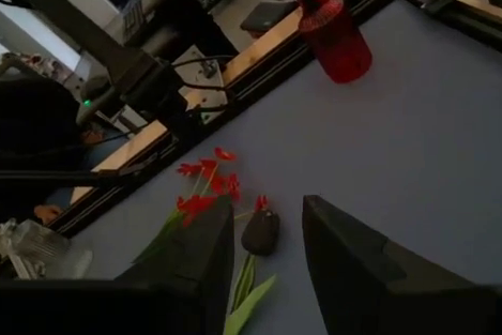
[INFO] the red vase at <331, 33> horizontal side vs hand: right
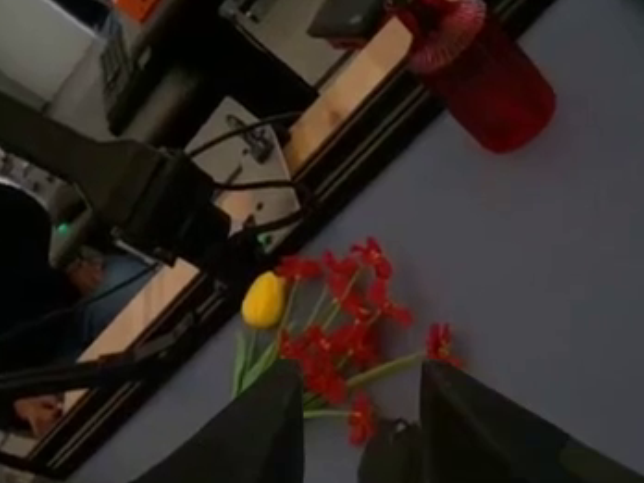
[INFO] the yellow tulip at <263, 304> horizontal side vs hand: left
